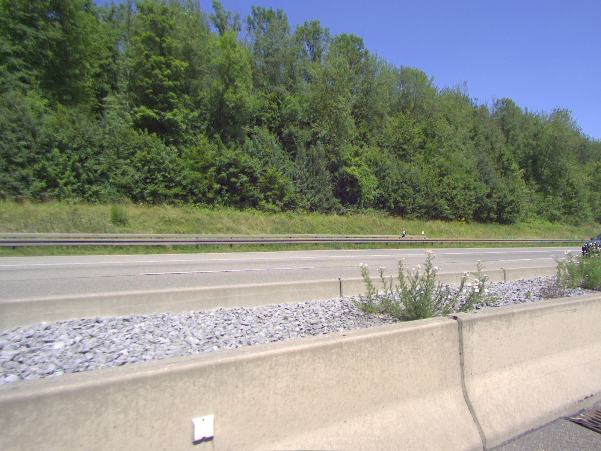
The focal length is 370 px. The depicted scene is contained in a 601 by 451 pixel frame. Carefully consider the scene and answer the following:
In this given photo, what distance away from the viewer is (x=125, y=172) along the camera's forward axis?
24.1 metres

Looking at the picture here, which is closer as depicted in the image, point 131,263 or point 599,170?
point 131,263

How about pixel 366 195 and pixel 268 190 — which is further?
pixel 366 195

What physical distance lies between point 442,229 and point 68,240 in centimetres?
3213

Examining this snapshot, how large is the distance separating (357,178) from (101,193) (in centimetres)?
2127

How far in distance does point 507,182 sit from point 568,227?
13499mm

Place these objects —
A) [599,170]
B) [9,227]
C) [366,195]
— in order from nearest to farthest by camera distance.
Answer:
[9,227], [366,195], [599,170]

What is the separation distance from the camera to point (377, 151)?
39.0 meters

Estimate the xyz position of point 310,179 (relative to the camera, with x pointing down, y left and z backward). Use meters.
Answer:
(-3.96, -0.91, -32.96)

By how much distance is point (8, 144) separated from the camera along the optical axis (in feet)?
70.9

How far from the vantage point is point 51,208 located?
2098cm

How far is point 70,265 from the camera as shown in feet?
38.9

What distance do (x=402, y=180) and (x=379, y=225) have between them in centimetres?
839

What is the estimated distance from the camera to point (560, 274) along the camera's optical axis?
6.53 metres

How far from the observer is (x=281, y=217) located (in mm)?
28653

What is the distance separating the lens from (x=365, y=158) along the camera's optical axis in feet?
127

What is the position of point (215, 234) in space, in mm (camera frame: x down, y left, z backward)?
(560, 5458, -23872)

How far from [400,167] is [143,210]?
26.1 m

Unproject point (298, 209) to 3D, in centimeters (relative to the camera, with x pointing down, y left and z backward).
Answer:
(-128, 19, -3093)

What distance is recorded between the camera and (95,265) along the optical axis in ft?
38.8

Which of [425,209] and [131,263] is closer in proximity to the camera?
[131,263]

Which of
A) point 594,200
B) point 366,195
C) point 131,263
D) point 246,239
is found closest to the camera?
point 131,263

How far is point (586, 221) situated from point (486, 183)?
30.1 metres
